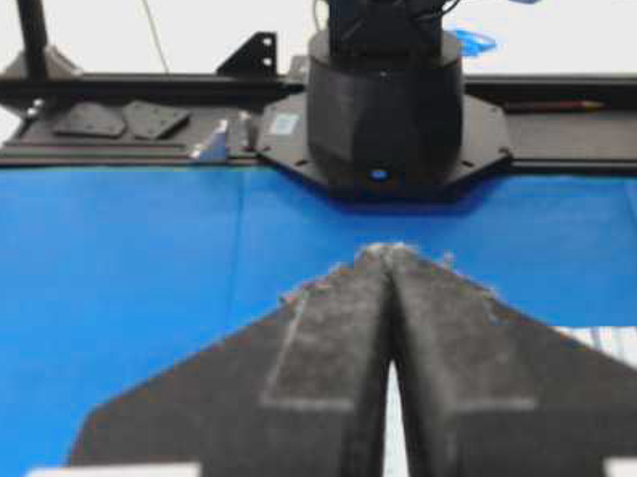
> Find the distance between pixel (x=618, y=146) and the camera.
85.2 cm.
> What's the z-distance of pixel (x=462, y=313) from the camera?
11.8 cm.
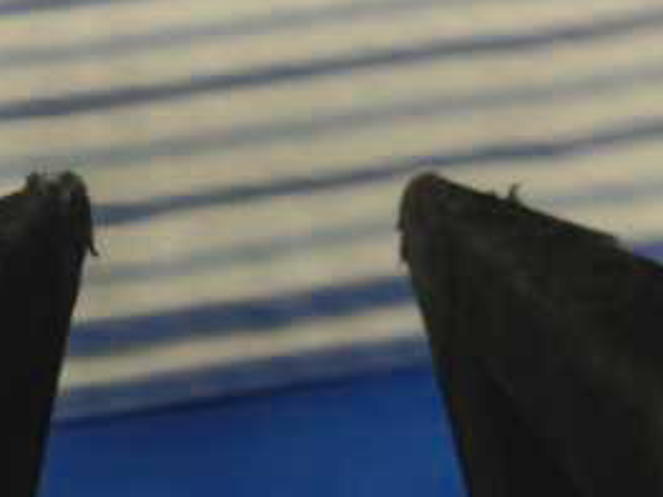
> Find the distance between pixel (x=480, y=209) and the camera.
13.6 cm.
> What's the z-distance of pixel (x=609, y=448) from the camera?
9.8 cm.
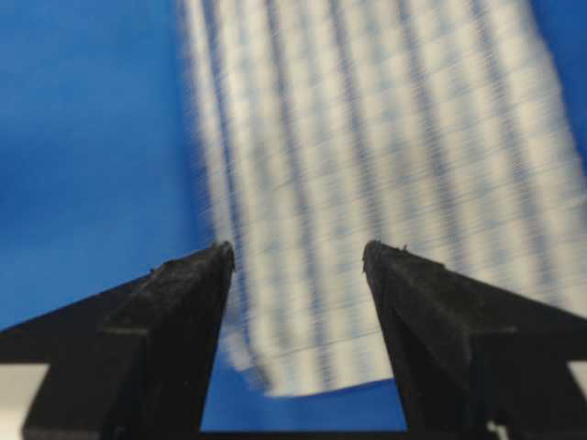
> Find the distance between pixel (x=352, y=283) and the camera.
22.8 cm.
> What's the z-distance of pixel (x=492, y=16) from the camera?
22.9 cm.
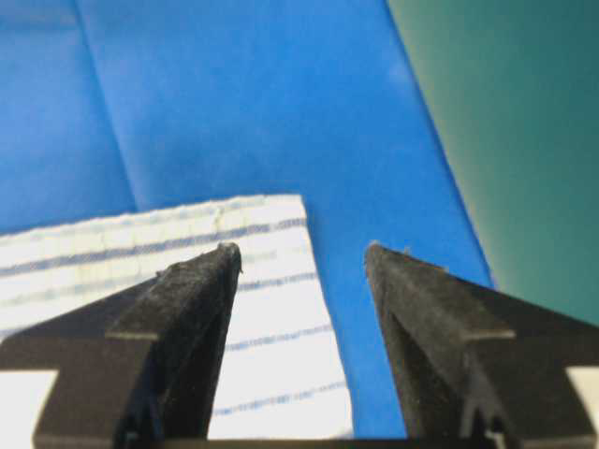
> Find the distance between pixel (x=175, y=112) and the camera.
32.6 cm.
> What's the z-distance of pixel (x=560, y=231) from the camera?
34.7 cm.
